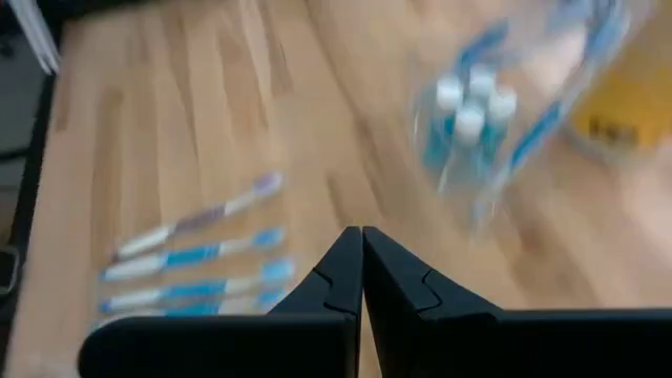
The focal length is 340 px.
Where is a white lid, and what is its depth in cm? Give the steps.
Pixel: (469, 119)
Endpoints: (468, 143), (471, 105)
Apparent span = √((471 - 468)² + (143 - 105)²) = 38 px
Physical span ≈ 3.0 cm
Depth = focal length × physical span / apparent span = 340 × 3.0 / 38 = 26.8 cm
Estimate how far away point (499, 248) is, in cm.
31.8
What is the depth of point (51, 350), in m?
0.309
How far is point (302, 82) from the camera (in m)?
0.430
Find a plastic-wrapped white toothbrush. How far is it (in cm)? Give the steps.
Pixel: (278, 269)
Endpoints: (102, 312), (294, 269)
Apparent span = √((294 - 102)² + (312 - 269)²) = 197 px
Physical span ≈ 18.7 cm
Depth = focal length × physical span / apparent span = 340 × 18.7 / 197 = 32.3 cm
